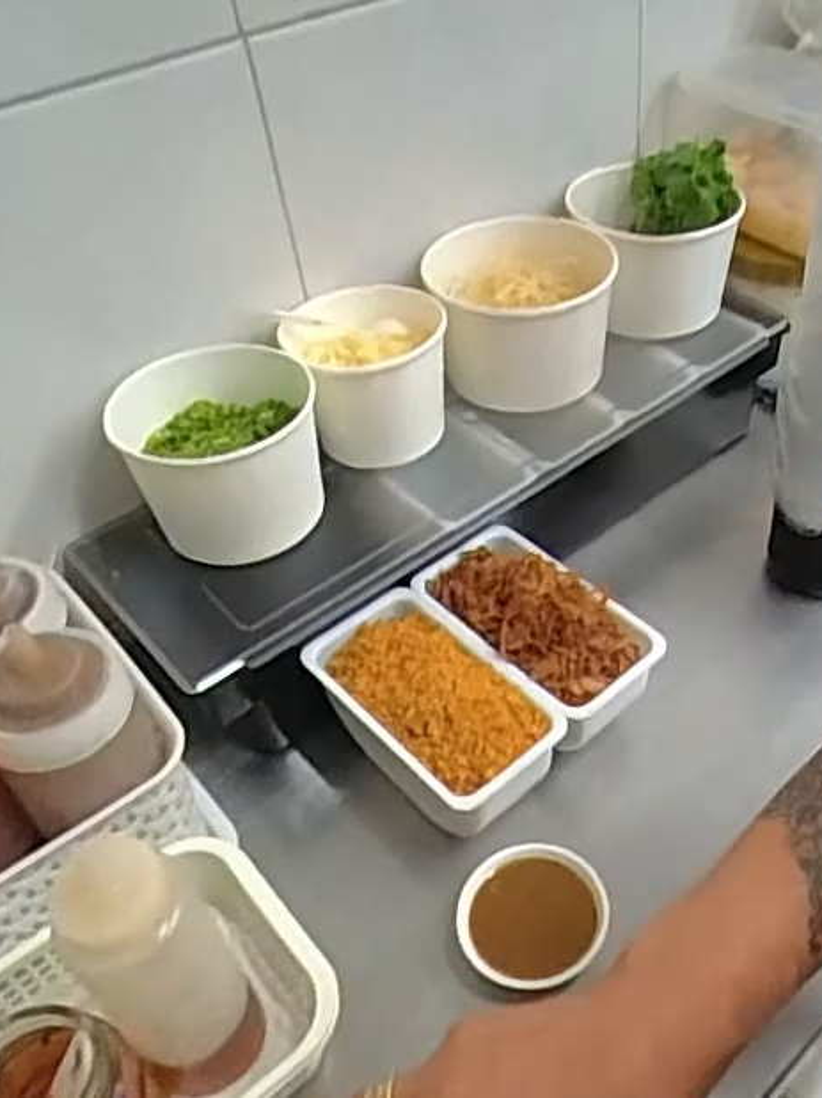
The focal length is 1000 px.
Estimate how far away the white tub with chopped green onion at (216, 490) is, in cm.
57.2
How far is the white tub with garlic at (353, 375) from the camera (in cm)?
61.2
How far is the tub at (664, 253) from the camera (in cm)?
73.4
